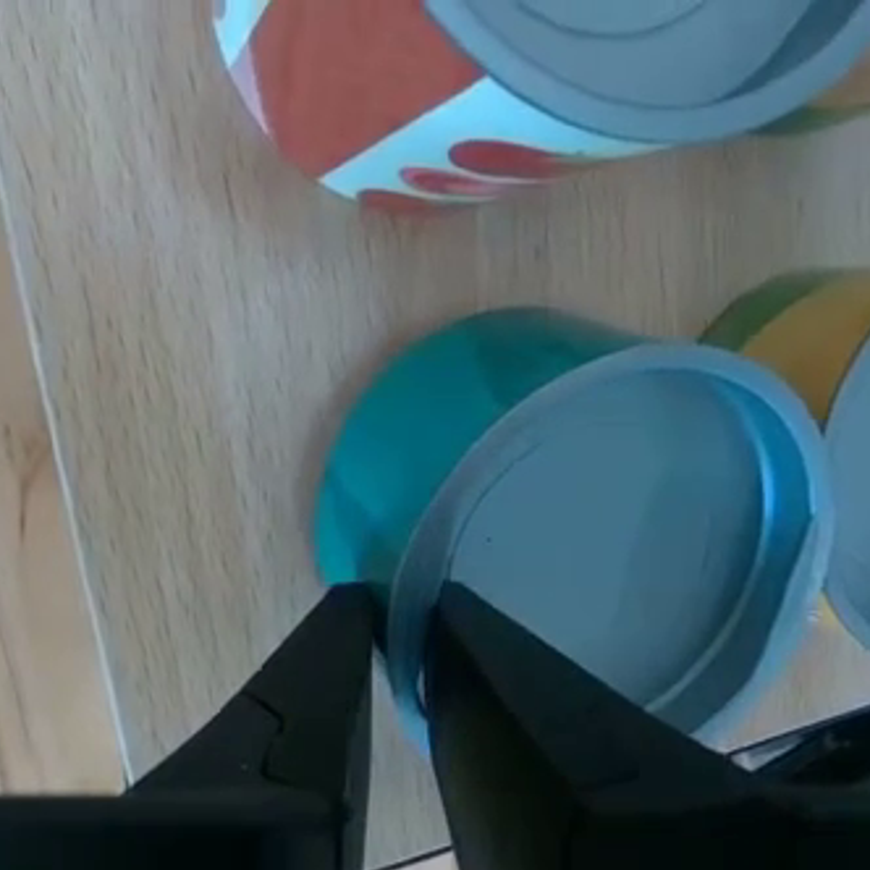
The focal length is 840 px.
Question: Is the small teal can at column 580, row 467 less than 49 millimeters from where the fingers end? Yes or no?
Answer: Yes

